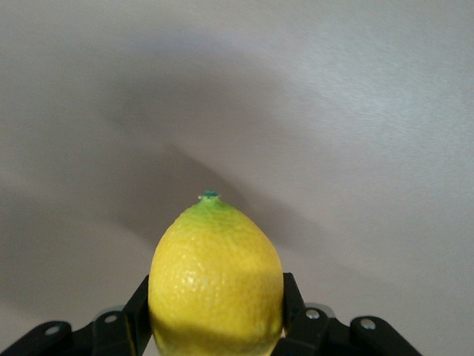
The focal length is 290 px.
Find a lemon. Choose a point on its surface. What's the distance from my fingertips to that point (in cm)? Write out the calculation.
Where the fingertips would meet: at (220, 283), depth ≈ 16.4 cm
Lemon: at (216, 279), depth ≈ 10.3 cm
Forward = object depth − fingertip depth = 10.3 − 16.4 = -6.1 cm
Right of the fingertips ≈ 0.3 cm
Down from the fingertips ≈ -2.3 cm
Distance = √(forward² + right² + down²) = √((-6.1)² + 0.3² + (-2.3)²) = 6.5 cm
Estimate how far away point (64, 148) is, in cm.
18.1
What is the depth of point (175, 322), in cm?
10.4
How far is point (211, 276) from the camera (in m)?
0.104
